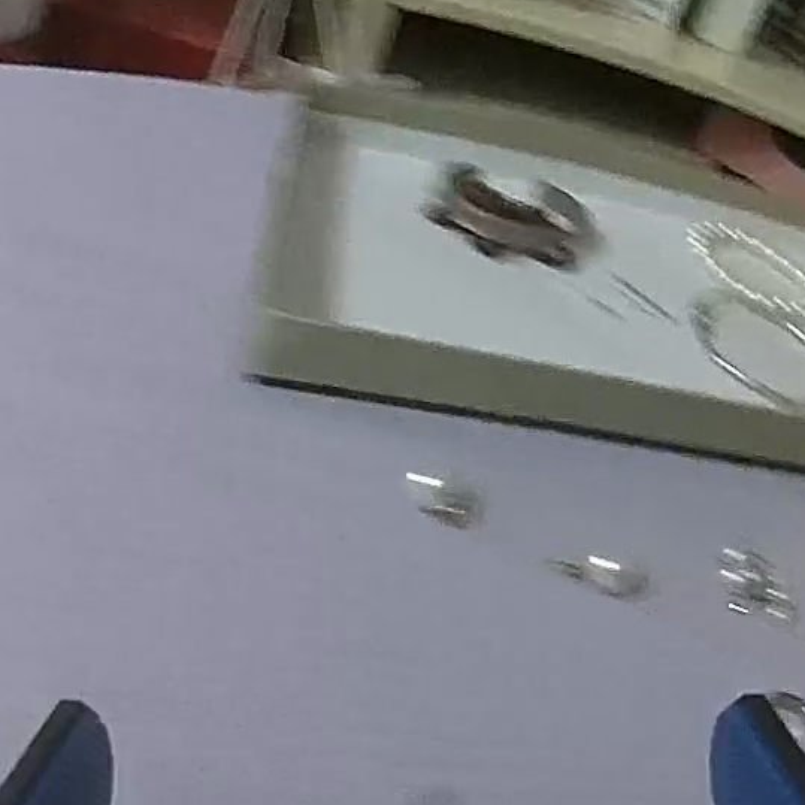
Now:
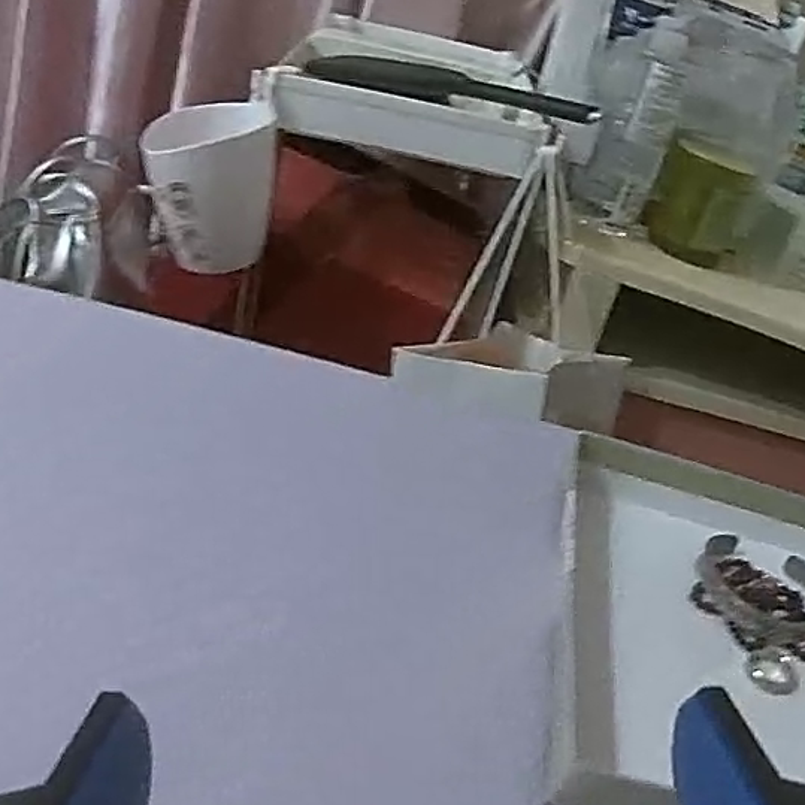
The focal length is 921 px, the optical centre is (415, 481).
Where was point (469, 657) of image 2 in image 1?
[184, 265]
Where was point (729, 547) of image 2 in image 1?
[469, 173]
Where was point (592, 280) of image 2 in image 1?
[366, 6]
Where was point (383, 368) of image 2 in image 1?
hidden
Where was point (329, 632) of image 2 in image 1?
[45, 256]
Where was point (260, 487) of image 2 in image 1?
out of view
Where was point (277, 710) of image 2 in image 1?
out of view
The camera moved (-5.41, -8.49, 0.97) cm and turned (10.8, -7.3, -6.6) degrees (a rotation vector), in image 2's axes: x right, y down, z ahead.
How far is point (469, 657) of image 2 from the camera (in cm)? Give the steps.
In image 1: (184, 265)
Lens distortion: too large to triangulate
Estimated depth ≈ 32.1 cm
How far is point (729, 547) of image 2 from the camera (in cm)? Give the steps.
In image 1: (469, 173)
Lens distortion: too large to triangulate
Estimated depth ≈ 40.0 cm
